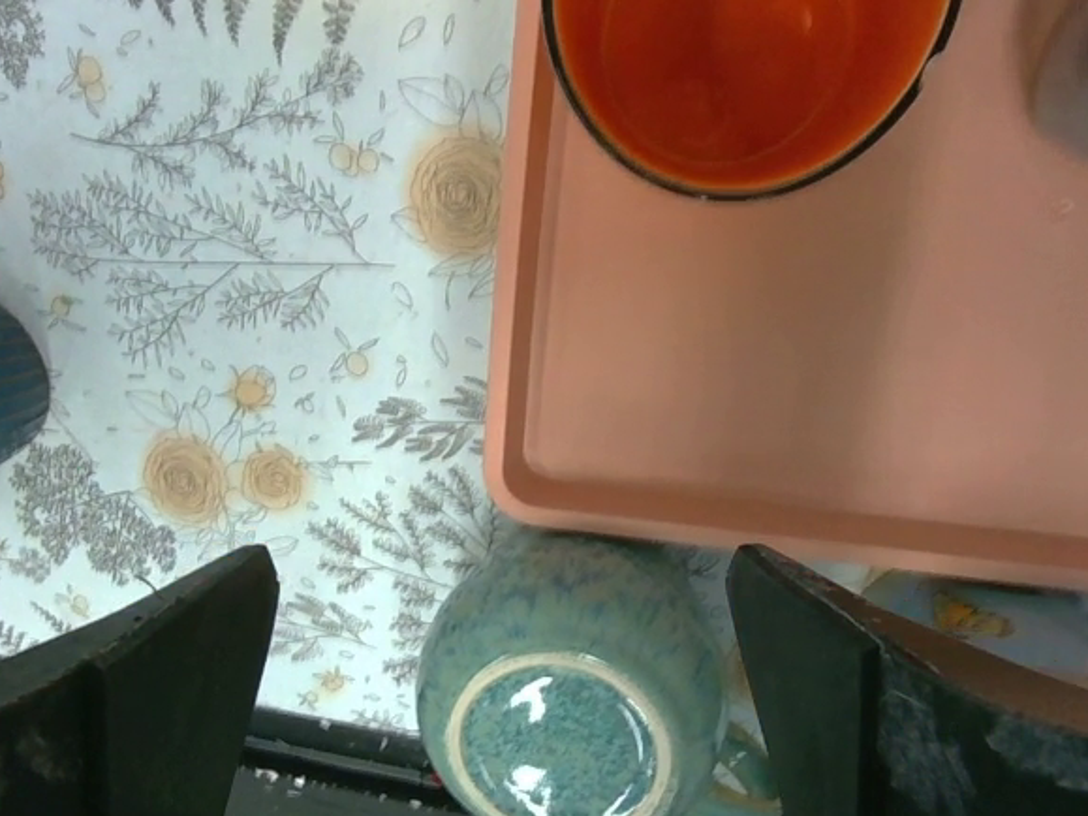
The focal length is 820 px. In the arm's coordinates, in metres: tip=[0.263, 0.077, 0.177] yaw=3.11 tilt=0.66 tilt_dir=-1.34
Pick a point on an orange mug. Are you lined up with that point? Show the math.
Orange mug: pixel (733, 94)
Where the gripper would land if lowered straight down: (589, 411)
Error right in the image ~ 0.044 m
Error up in the image ~ 0.102 m
Image right, in the arm's axes = (cos(yaw), sin(yaw)) = (cos(3.11), sin(3.11)) = (-1.000, 0.032)
Image up, in the arm's axes = (-sin(yaw), cos(yaw)) = (-0.032, -1.000)
Move = error right * image right + error up * image up = 0.044 * (-1.000, 0.032) + 0.102 * (-0.032, -1.000) = (-0.047, -0.101) m
New position = tip + move = (0.263, 0.077) + (-0.047, -0.101) = (0.216, -0.024) m
Length of the move = sqrt((-0.047)**2 + (-0.101)**2) = 0.111 m
Lined up (within 0.02 m)? 0.111 >= 0.02, so no
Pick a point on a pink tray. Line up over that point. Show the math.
Pink tray: pixel (932, 365)
Where the gripper would land if lowered straight down: (589, 411)
Error right in the image ~ 0.112 m
Error up in the image ~ 0.019 m
Image right, in the arm's axes = (cos(yaw), sin(yaw)) = (cos(3.11), sin(3.11)) = (-1.000, 0.032)
Image up, in the arm's axes = (-sin(yaw), cos(yaw)) = (-0.032, -1.000)
Move = error right * image right + error up * image up = 0.112 * (-1.000, 0.032) + 0.019 * (-0.032, -1.000) = (-0.113, -0.015) m
New position = tip + move = (0.263, 0.077) + (-0.113, -0.015) = (0.150, 0.062) m
Length of the move = sqrt((-0.113)**2 + (-0.015)**2) = 0.114 m
Lined up before the move (within 0.02 m)? 0.114 >= 0.02, so no
